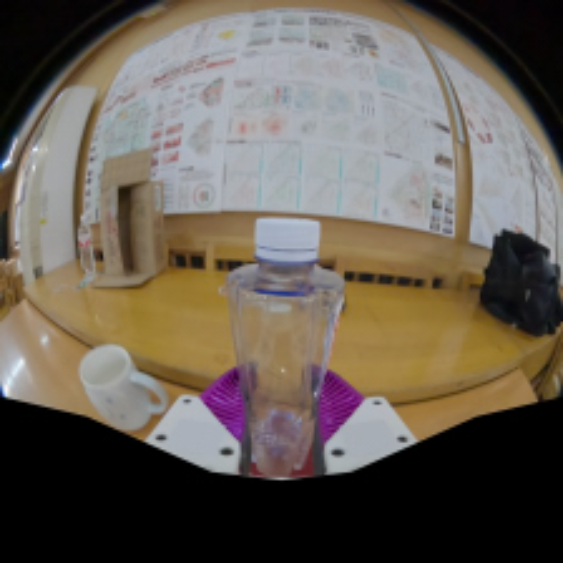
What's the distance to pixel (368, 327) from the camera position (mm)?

approx. 410 mm

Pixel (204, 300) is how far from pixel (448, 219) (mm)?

approx. 831 mm

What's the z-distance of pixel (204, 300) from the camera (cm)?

approx. 49.5 cm

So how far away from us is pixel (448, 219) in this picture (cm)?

approx. 59.5 cm

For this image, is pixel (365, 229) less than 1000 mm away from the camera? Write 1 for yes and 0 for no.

1

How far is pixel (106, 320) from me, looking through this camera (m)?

approx. 0.351 m

